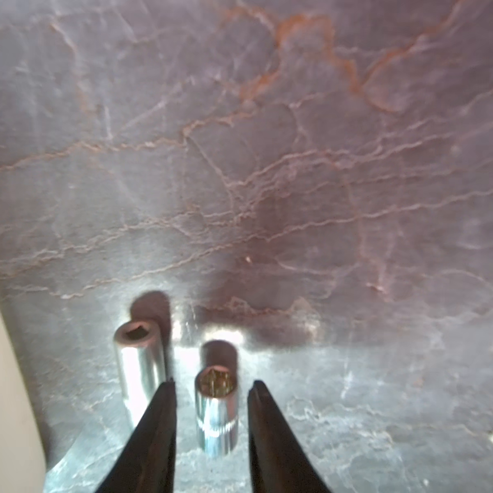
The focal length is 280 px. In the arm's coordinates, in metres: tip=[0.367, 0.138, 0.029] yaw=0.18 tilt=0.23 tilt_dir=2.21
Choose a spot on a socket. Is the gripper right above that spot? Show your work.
Socket: pixel (218, 423)
Going straight down, the gripper lands at: (210, 390)
Error right in the picture ≈ 0.003 m
Error up in the picture ≈ -0.012 m
Picture right, in the arm's axes = (cos(yaw), sin(yaw)) = (cos(0.18), sin(0.18)) = (0.984, 0.179)
Picture up, in the arm's axes = (-sin(yaw), cos(yaw)) = (-0.179, 0.984)
Move = error right · picture right + error up · picture up = 0.003 · (0.984, 0.179) + (-0.012) · (-0.179, 0.984) = (0.005, -0.011) m
Goal = tip + move = (0.367, 0.138) + (0.005, -0.011) = (0.372, 0.127) m
Distance to move = √(0.005² + (-0.011)²) = 0.012 m
Lined up (within 0.02 m)? 0.012 < 0.02, so yes
